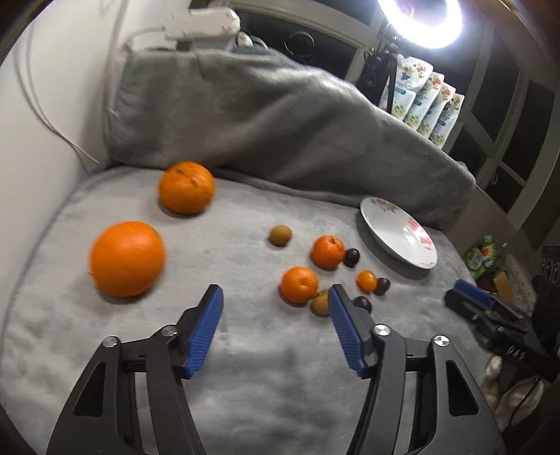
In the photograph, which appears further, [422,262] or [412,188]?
[412,188]

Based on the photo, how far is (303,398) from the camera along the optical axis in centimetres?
13.5

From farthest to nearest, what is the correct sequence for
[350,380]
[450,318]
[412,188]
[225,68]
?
[412,188] → [450,318] → [225,68] → [350,380]

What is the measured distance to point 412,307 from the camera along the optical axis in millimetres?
244

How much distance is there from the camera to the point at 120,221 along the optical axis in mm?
208

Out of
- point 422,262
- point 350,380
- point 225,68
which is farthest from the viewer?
point 422,262

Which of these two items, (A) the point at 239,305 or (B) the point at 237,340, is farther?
(A) the point at 239,305

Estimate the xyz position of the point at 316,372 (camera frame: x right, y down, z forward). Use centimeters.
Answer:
(3.6, 12.1, 15.6)

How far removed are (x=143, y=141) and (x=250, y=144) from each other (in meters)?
0.167

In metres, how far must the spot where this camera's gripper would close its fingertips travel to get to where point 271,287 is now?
0.088

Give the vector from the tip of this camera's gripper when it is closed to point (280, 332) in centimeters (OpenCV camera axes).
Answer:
(0.4, 5.5, 4.9)

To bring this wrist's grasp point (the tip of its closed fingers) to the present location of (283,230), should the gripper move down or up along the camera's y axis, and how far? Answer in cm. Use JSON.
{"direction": "up", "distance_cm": 3.7}

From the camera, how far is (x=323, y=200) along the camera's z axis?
389 millimetres

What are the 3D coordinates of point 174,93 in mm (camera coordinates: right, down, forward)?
(-146, -200, 236)

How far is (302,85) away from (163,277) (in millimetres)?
299

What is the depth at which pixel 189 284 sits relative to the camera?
0.189 m

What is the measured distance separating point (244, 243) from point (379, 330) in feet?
0.640

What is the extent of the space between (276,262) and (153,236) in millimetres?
135

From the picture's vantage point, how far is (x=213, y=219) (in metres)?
0.261

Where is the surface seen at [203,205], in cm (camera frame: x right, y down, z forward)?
(-8.8, -3.3, 24.8)

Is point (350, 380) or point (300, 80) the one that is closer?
point (350, 380)

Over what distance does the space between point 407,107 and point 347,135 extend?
31.0 cm

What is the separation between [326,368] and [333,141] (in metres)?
0.313

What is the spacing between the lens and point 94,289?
14.2cm

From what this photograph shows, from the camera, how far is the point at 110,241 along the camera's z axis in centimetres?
13.3

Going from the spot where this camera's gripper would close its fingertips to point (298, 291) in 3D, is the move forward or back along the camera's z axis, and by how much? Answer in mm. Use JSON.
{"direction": "forward", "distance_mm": 65}

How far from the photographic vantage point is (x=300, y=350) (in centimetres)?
17.0
